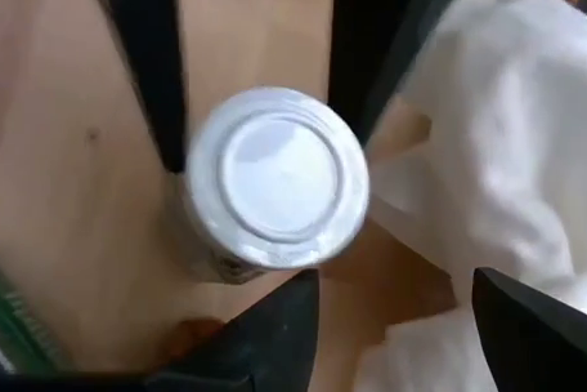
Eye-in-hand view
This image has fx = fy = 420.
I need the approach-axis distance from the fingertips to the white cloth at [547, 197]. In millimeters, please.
approx. 31 mm
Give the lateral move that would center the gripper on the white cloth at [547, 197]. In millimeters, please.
51 mm to the right
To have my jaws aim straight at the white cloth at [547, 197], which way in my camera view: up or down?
up
